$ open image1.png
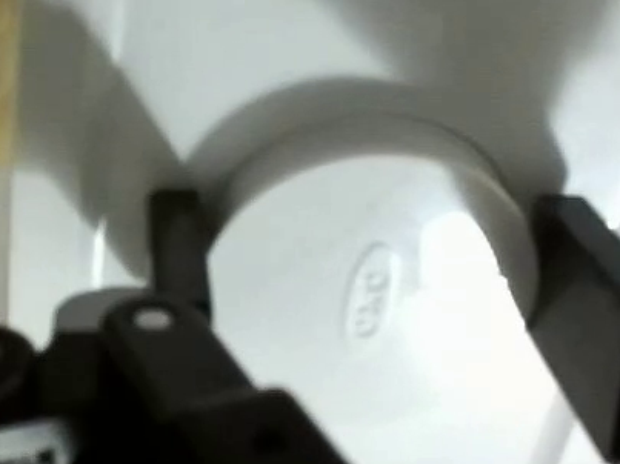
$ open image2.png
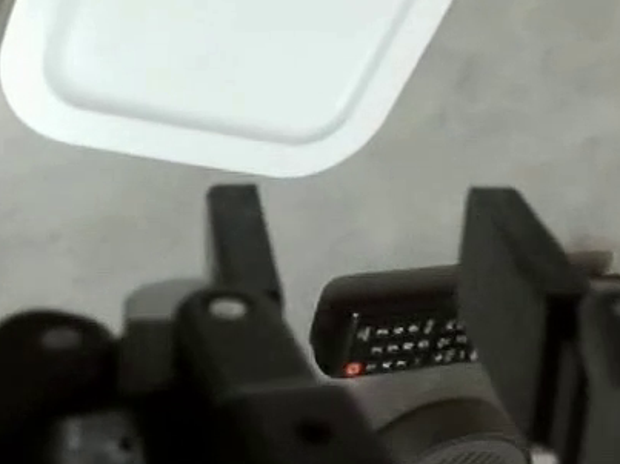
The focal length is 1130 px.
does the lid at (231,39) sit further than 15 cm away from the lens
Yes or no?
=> yes
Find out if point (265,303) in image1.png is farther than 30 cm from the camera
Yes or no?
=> no
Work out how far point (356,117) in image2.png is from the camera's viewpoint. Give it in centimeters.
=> Somewhere near 29.6 cm.
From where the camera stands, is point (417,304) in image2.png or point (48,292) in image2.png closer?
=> Point (48,292) in image2.png.
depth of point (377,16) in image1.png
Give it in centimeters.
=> Roughly 15.7 cm from the viewpoint.
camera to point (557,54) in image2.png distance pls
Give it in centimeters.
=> I'd say 53.9 cm.
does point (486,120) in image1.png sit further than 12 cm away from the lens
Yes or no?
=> yes
